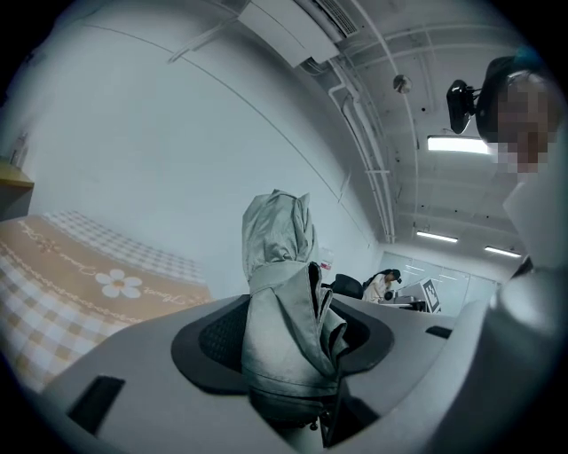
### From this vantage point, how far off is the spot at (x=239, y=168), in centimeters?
The camera is 103.6 cm from the spot at (x=239, y=168).

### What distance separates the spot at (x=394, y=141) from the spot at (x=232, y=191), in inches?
~111.7 in

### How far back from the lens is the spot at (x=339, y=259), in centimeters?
Roughly 241.2 cm from the viewpoint.

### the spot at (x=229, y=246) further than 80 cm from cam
yes

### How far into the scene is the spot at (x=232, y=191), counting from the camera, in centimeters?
The spot at (x=232, y=191) sits about 103.1 cm away.

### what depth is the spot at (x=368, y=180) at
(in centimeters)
I'd say 296.7 cm.

